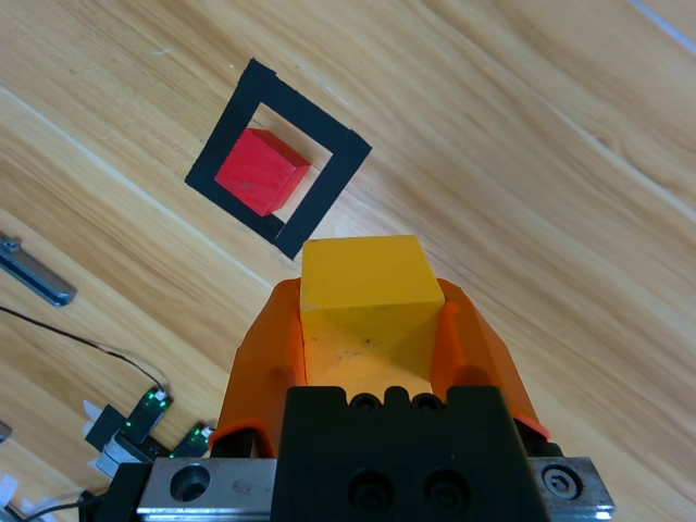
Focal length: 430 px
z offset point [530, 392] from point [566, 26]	0.070 meters
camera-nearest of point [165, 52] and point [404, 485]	Point [404, 485]
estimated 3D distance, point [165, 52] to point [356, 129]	0.146 meters
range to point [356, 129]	0.291 meters
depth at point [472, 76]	0.270 meters
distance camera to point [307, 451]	0.070 meters
